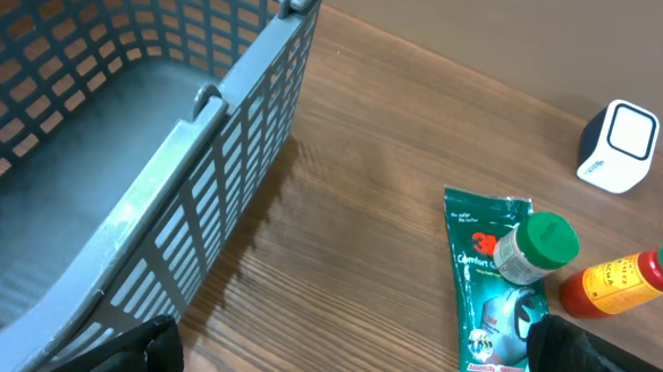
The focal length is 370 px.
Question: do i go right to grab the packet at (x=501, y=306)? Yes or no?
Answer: Yes

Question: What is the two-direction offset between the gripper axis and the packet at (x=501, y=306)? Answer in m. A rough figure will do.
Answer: Right: 0.17 m, then down: 0.24 m

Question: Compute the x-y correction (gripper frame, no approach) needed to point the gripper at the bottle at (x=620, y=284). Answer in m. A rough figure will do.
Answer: Right: 0.29 m, then down: 0.19 m

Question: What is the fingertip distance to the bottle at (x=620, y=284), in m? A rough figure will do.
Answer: 0.43 m

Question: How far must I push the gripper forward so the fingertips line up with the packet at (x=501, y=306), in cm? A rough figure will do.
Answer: 28 cm

